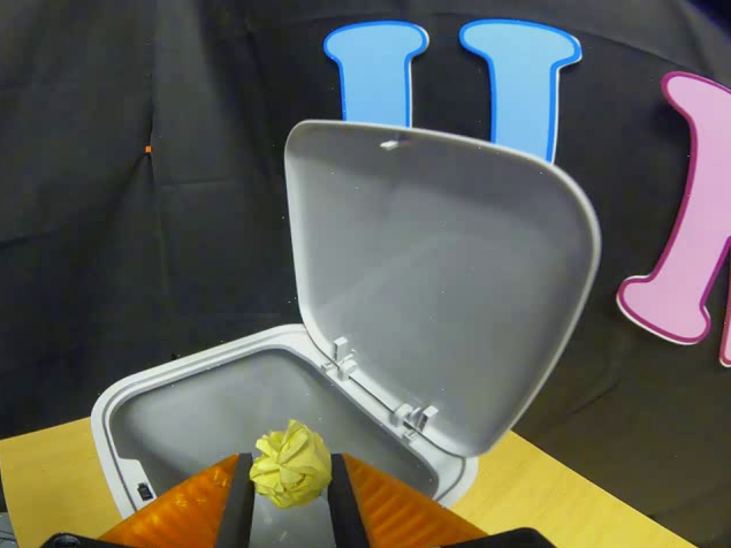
Next, the distance between the surface at x=485, y=278 and the surface at x=448, y=489. Report lengths in millimeters.
Answer: 137 millimeters
how far the surface at x=86, y=278 from the surface at x=71, y=465
Report lengths in millimeters.
Answer: 521 millimeters
What's the z-distance of the surface at x=101, y=192 from the camera? Report lengths in millimeters.
Answer: 558 millimeters
Please give distance of the surface at x=543, y=314 from the surface at x=152, y=425. Report lengths in millimeters.
Answer: 277 millimeters
What's the extra depth of the surface at x=71, y=465 beyond the surface at x=448, y=489? Report lengths in millimeters.
Answer: 155 millimeters
The surface at x=152, y=425 closer than the surface at x=86, y=278?
Answer: Yes
